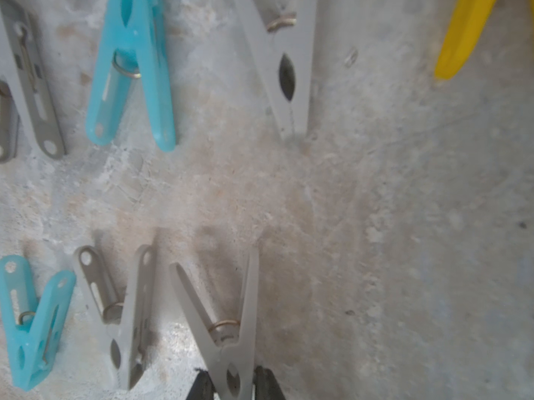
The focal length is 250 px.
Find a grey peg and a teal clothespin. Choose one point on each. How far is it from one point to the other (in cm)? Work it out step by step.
Grey peg: at (11, 85), depth ≈ 9.3 cm
Teal clothespin: at (132, 54), depth ≈ 8.4 cm
Difference across the image ≈ 4.8 cm
Depth difference = 9.3 − 8.4 = 0.9 cm
Straight-line distance = √(difference across the image² + depth difference²) = √(4.8² + 0.9²) = 4.9 cm
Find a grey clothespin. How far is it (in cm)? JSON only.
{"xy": [120, 320], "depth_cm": 10.4}
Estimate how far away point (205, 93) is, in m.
0.09
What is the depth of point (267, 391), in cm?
8.2
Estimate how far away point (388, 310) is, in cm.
8.8
